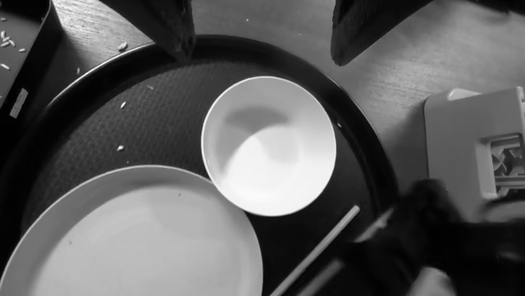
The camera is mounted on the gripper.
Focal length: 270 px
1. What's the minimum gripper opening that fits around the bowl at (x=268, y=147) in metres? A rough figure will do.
0.13 meters
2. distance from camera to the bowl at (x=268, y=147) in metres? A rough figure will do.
0.27 meters
